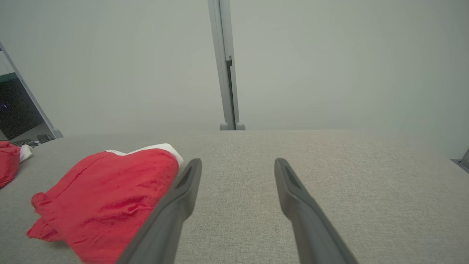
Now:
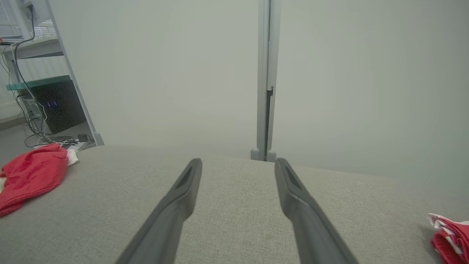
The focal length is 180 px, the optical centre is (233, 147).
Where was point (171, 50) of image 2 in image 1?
[118, 26]
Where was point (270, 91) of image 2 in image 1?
[229, 60]
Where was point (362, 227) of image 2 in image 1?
[312, 169]
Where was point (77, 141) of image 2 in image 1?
[37, 143]
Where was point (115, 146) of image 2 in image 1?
[72, 136]
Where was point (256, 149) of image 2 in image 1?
[225, 124]
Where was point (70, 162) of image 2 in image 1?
[23, 157]
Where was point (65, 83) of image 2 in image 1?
[12, 83]
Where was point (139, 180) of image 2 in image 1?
hidden
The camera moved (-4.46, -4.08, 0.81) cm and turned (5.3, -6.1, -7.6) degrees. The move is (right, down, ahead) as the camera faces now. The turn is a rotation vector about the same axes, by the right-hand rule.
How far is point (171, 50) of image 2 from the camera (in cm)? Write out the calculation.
Same point in image 1: (118, 26)
Lens distortion: small
Without the rotation = (118, 26) rotated by (-5.3, 6.1, 7.6) degrees = (163, 43)
Shift in x = 163 − 171 = -8 px, too small to triangulate
Depth by eye ≈ 72.1 cm
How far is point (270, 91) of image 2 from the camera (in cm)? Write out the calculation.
Same point in image 1: (229, 60)
Lens distortion: small
Without the rotation = (229, 60) rotated by (-5.3, 6.1, 7.6) degrees = (258, 81)
Shift in x = 258 − 270 = -12 px
Pixels from centre = 258 − 233 = 25 px
Depth = (focal length × move right − pixels from centre × move ahead) / shift = (180 × (-4.46) − 25 × 0.81) / (-12) = (-802.8 − 20.25) / (-12) = -823.05 / (-12) = 68.6 cm
